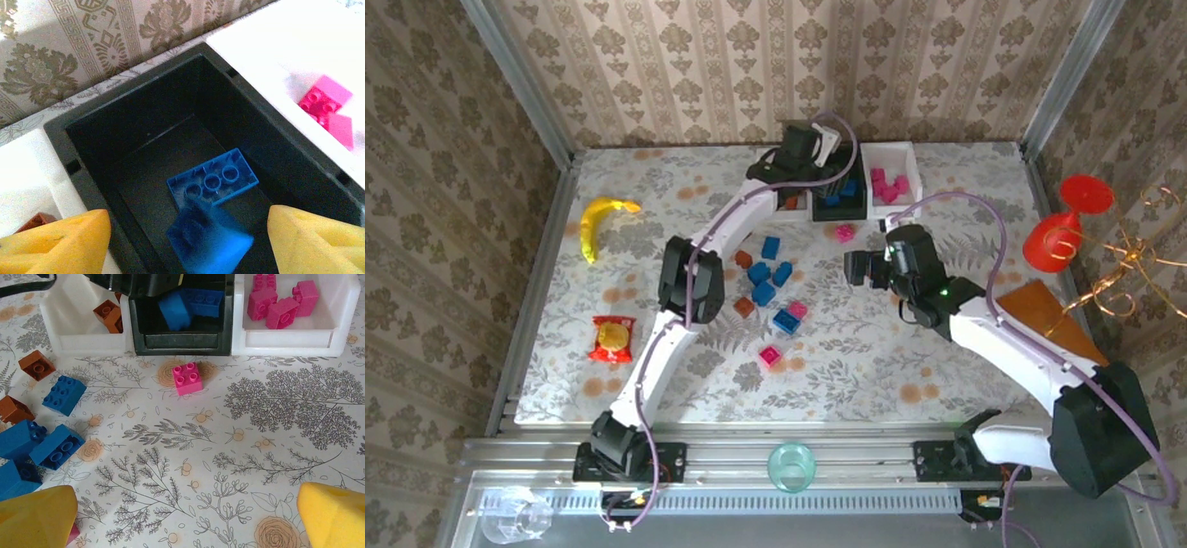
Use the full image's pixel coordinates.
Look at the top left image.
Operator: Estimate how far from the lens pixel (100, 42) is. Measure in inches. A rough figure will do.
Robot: 9 inches
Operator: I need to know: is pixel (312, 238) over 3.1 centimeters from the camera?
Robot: yes
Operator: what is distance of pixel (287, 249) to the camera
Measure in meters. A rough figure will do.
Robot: 0.08 meters
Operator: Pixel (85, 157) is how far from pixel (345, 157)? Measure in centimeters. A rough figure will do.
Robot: 15 centimeters
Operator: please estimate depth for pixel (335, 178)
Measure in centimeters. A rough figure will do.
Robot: 12 centimeters
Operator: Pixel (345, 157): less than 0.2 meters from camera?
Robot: yes
